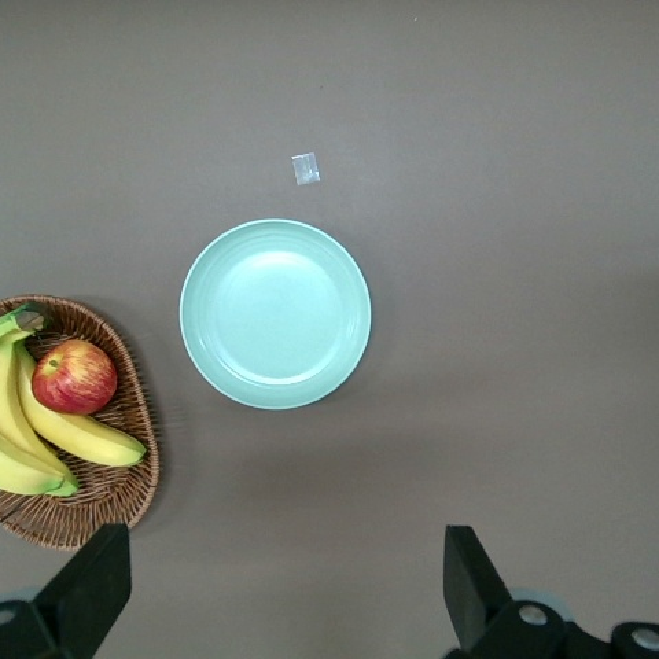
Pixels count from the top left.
Along the image's horizontal axis, which side of the red apple do the jaws fall on? Format: JSON
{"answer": "right"}
Relative to the pale mint-green plate at pixel (273, 295), which way is the red apple in the photo: right or left? Format: JSON
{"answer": "left"}
As seen in this image, should the gripper go up or down to move toward the pale mint-green plate at pixel (273, 295)? Format: JSON
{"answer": "up"}
